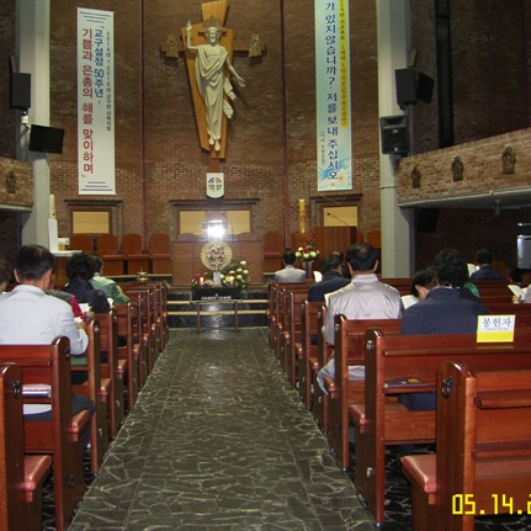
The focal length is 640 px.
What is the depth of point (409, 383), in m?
3.239
